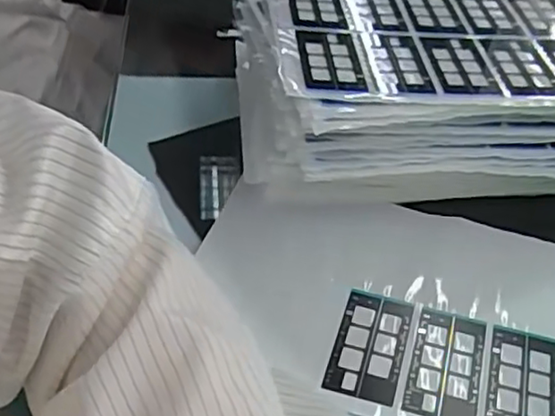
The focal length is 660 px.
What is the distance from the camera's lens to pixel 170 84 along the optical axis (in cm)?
68.9

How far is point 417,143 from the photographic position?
497 mm

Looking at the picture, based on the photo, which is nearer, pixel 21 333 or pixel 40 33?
pixel 21 333

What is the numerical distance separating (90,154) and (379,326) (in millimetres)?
235

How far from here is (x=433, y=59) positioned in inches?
20.74

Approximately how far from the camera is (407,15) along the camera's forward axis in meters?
0.59

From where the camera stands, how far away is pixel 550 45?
0.57 metres

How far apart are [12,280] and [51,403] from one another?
0.05 m

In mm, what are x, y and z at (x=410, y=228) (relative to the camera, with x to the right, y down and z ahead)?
(109, 17, 540)

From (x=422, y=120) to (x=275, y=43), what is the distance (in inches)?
5.09

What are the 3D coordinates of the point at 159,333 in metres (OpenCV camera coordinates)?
(-0.046, 0.050, 0.259)

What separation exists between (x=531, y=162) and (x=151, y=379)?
1.220ft

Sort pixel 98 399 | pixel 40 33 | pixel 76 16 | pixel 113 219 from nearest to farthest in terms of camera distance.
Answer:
pixel 98 399
pixel 113 219
pixel 40 33
pixel 76 16

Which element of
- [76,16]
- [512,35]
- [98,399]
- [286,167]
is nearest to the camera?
[98,399]

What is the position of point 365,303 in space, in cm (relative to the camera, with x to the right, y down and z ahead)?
(6.2, 6.7, 45.6)

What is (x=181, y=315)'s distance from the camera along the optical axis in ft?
0.87

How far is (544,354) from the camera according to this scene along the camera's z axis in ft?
1.40

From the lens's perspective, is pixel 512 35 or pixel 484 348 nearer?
pixel 484 348

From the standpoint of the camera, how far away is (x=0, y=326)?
0.914 ft

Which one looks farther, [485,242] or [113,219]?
[485,242]

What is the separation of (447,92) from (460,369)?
0.649 feet

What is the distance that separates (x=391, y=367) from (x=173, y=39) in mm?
592

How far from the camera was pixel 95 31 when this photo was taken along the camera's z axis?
1.23 m
